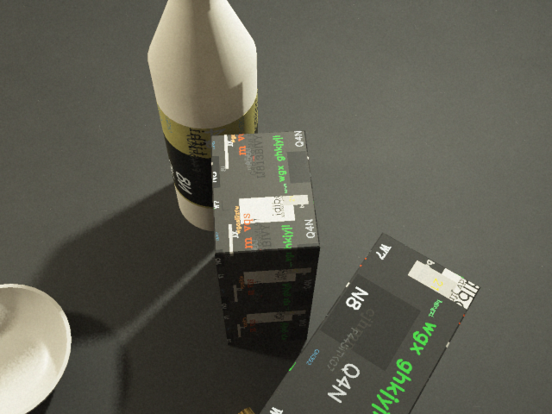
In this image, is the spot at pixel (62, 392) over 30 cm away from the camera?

yep

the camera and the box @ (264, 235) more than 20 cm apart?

yep

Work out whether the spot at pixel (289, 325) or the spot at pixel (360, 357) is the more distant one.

the spot at pixel (289, 325)

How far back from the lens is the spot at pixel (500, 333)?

approximately 55.5 cm

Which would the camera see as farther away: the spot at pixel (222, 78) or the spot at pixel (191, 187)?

the spot at pixel (191, 187)

